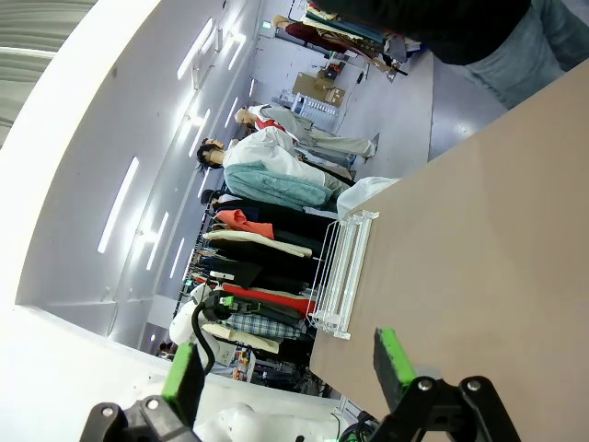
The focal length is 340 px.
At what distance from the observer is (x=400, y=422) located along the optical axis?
8.0 cm

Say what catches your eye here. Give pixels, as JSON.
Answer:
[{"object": "dispenser", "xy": [345, 272]}]

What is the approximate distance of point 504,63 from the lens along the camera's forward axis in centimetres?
49.9
